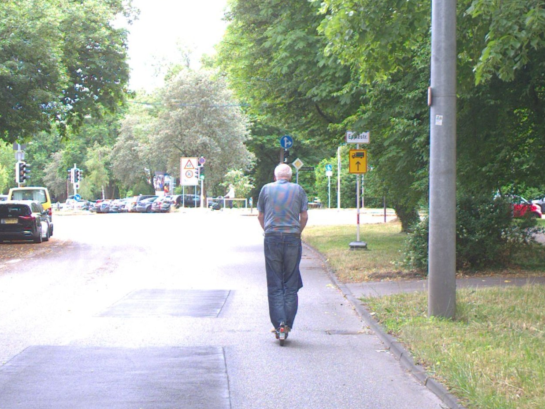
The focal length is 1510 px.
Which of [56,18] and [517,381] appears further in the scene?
[56,18]

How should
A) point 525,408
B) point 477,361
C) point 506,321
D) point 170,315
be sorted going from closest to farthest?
point 525,408 → point 477,361 → point 506,321 → point 170,315

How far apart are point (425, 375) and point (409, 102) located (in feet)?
64.4

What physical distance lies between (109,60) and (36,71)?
8505mm

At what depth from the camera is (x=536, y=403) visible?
1000cm

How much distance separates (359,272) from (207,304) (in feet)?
27.8

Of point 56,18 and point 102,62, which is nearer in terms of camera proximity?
point 56,18

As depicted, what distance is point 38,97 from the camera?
40826mm

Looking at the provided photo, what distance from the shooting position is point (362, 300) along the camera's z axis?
75.9 feet

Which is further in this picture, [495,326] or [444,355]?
[495,326]

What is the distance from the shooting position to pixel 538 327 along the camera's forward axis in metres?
16.2

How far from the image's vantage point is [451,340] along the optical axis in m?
14.5

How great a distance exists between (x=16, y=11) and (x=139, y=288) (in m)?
14.0

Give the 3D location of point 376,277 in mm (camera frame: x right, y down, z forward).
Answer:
(1937, 1342, 28264)

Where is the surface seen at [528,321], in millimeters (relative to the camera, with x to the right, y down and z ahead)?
(2805, 1284, 16668)

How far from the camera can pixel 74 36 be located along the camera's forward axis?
121 feet

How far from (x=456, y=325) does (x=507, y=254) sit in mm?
11707

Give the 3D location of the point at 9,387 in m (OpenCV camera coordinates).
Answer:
(-2.12, 1.46, 12.05)

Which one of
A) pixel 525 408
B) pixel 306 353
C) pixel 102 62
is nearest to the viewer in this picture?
pixel 525 408

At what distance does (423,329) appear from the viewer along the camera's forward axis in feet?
51.4

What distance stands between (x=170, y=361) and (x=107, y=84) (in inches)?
1357

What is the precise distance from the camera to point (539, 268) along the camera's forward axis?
2779cm

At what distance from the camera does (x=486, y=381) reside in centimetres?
1104
